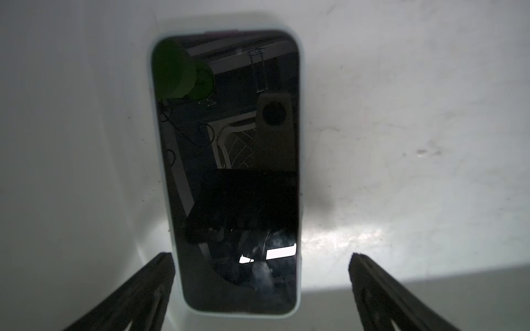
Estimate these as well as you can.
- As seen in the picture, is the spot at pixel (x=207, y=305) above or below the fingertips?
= below
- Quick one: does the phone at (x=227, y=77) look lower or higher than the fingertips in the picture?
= higher
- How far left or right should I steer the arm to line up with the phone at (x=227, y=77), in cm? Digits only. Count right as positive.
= -1.8
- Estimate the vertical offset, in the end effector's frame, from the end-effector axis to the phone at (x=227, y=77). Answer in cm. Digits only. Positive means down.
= -8.1
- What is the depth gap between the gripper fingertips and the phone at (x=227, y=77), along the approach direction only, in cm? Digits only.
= 3.9
